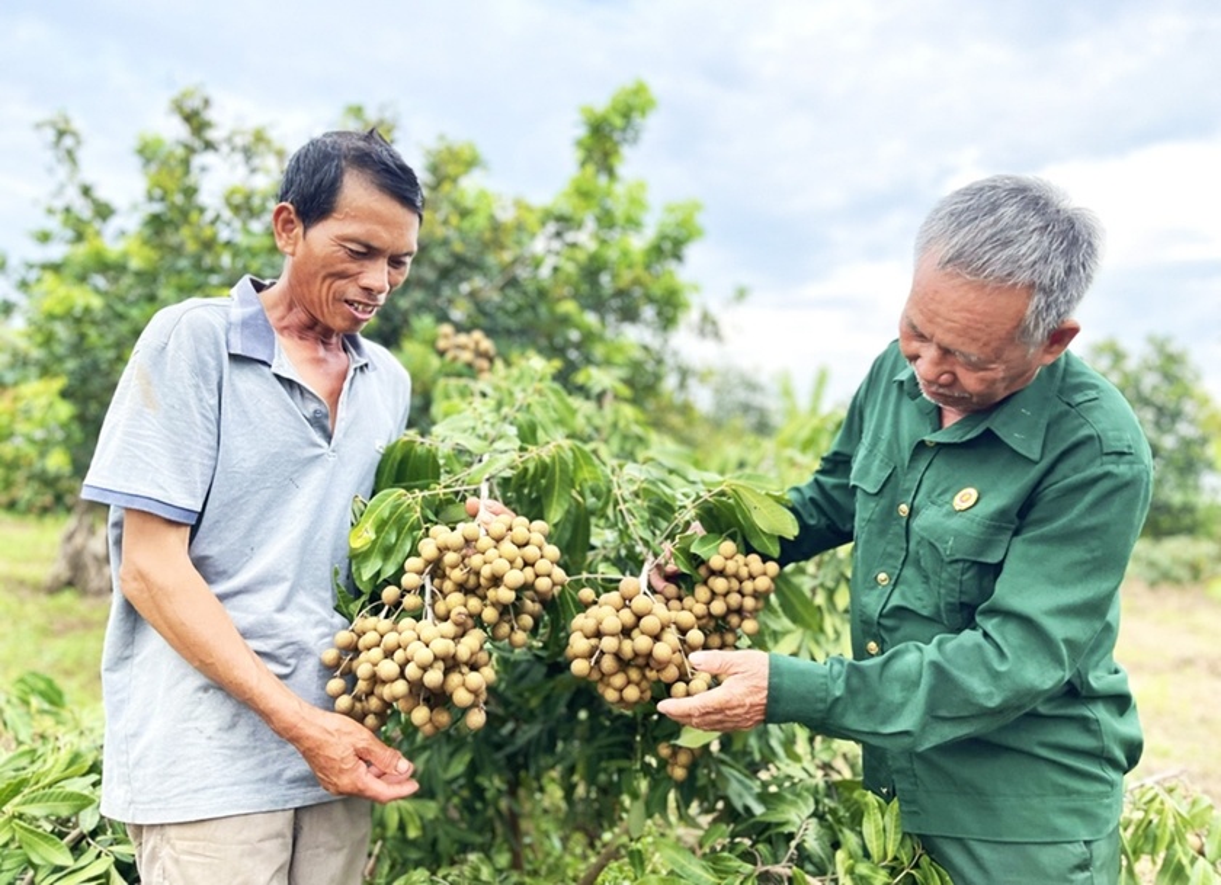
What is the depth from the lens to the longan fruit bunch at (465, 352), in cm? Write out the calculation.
Edges: (436, 332), (495, 359)
True size parallel to the image plane ≈ 22.3 cm
Apparent size = √((495 − 436)² + (359 − 332)²) = 65 px
Focal length ≈ 1010 px
Distance = focal length × true size / apparent size = 1010 × 22.3 / 65 = 346.5 cm
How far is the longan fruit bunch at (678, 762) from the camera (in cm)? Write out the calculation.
Edges: (657, 746), (692, 764)
True size parallel to the image plane ≈ 7.8 cm
Apparent size = √((692 − 657)² + (764 − 746)²) = 39 px
Distance = focal length × true size / apparent size = 1010 × 7.8 / 39 = 202.0 cm
